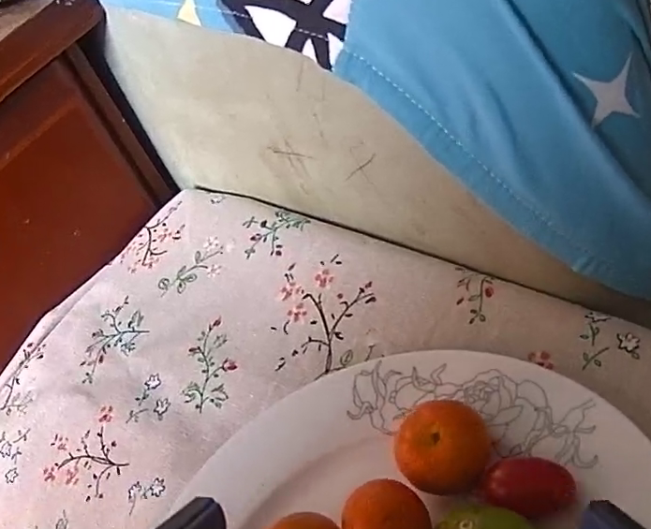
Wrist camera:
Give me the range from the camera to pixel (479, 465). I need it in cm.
21.8 cm
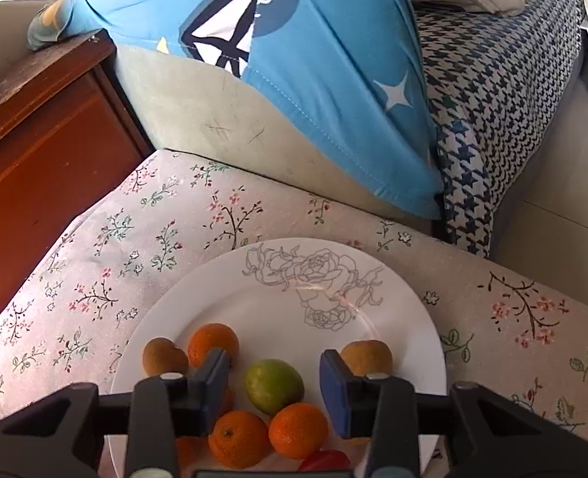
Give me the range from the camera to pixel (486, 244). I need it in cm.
35.0 cm
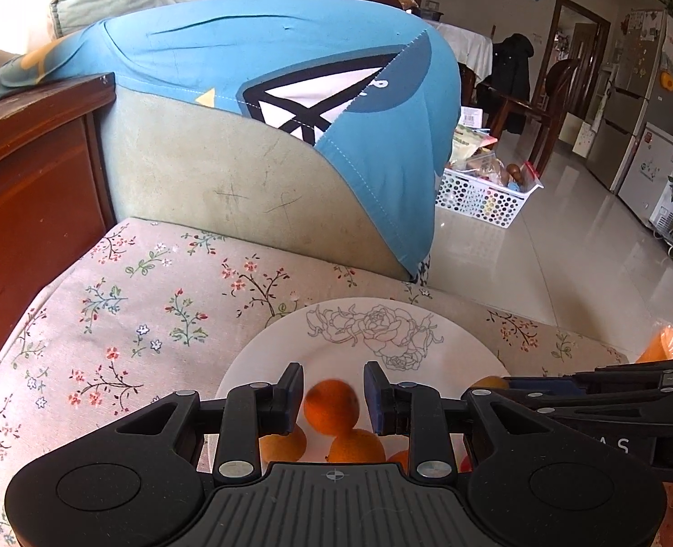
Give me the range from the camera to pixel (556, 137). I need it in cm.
154.5 cm
